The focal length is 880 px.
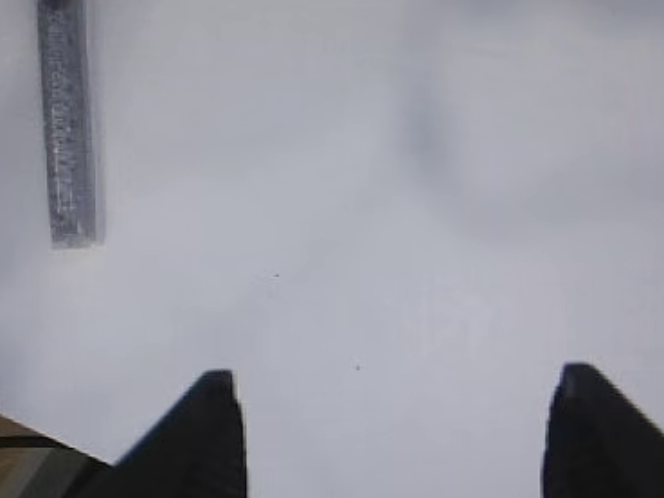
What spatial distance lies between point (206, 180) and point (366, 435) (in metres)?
0.118

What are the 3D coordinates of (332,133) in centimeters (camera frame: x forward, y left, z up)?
(33.1, 0.0, 4.3)

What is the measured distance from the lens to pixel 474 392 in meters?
0.335

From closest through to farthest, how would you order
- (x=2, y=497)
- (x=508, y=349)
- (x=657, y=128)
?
(x=657, y=128) < (x=508, y=349) < (x=2, y=497)

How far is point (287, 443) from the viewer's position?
0.359 metres

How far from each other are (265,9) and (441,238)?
0.354 ft

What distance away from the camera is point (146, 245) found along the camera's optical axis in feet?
1.179

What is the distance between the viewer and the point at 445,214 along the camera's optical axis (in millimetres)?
325

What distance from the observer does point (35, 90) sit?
36.0 cm

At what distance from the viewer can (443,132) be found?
0.320m

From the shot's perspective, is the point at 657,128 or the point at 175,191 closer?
the point at 657,128

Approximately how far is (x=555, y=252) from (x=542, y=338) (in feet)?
0.108

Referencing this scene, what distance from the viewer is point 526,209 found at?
0.317m

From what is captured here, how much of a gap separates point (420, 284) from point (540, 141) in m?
0.070

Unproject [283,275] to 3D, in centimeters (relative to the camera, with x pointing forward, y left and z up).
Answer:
(34.6, 1.9, -1.0)

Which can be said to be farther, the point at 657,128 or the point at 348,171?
the point at 348,171

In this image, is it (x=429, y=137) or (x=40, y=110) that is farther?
(x=40, y=110)

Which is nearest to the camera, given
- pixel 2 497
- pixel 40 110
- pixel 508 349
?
pixel 508 349

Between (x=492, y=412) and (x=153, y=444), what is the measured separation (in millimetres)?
253

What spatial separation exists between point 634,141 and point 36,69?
9.11 inches

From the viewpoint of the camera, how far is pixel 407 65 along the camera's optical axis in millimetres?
319

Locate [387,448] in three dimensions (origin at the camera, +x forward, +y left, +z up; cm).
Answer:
(34.8, -2.2, -7.8)

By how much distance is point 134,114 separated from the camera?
35.0 centimetres
